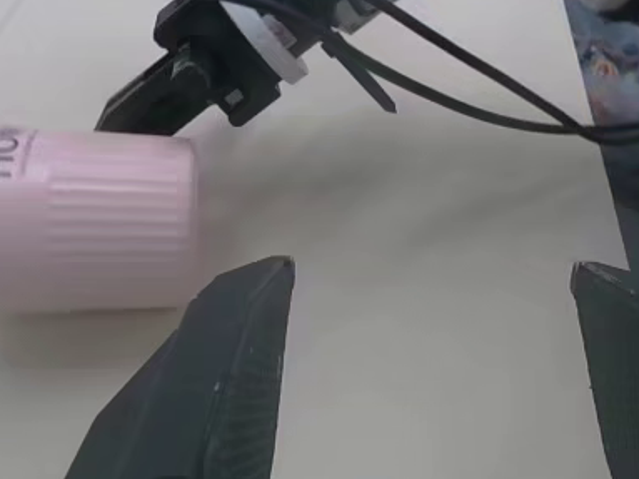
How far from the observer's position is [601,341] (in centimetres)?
8.9

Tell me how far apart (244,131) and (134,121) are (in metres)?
0.08

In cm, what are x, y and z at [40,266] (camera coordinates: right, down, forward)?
(-10.7, 1.0, 26.8)

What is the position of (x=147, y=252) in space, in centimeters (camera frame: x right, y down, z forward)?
(-6.9, 0.5, 27.5)

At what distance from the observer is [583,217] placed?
34.2 centimetres

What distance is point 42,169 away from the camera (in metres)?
0.27

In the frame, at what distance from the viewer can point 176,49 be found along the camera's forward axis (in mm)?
309

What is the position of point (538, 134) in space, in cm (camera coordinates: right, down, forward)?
(12.9, -6.2, 37.9)

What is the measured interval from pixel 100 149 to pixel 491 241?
19.1 cm

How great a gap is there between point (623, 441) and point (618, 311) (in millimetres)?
16

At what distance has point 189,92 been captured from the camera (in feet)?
1.02

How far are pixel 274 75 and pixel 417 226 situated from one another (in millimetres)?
105

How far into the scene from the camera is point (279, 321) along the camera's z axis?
0.09m

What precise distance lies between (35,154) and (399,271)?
168mm

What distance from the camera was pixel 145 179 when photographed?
10.79 inches

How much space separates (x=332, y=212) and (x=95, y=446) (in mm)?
288

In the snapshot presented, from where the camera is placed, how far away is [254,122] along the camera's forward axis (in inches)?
15.41

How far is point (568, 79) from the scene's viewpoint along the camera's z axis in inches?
16.09
